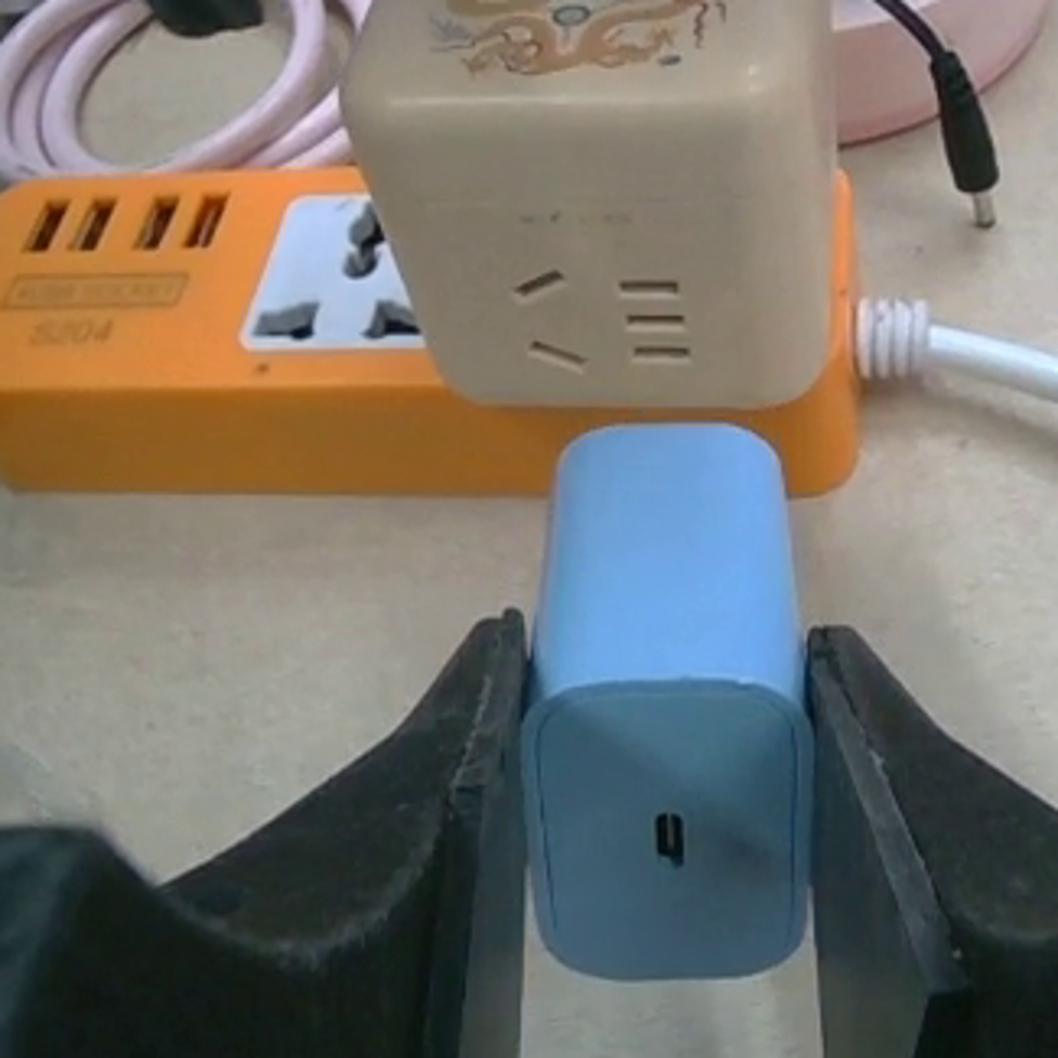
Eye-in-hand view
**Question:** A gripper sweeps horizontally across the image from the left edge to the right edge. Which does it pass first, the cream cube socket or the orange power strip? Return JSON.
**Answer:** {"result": "the orange power strip"}

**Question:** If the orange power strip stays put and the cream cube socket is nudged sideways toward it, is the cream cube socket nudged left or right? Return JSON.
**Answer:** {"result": "left"}

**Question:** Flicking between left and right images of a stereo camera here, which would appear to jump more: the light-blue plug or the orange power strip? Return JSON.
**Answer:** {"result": "the light-blue plug"}

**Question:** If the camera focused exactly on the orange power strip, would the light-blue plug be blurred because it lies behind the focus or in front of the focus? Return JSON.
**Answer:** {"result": "in front of the focus"}

